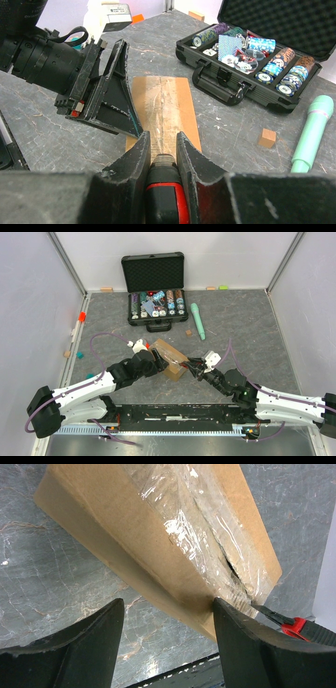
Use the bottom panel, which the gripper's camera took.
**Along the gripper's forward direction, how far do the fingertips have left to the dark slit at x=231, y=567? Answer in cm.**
I'd say 1.9 cm.

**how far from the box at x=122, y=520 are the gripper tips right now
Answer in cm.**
The fingertips are 7.3 cm from the box at x=122, y=520.

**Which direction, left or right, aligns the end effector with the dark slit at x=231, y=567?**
Easy: right.

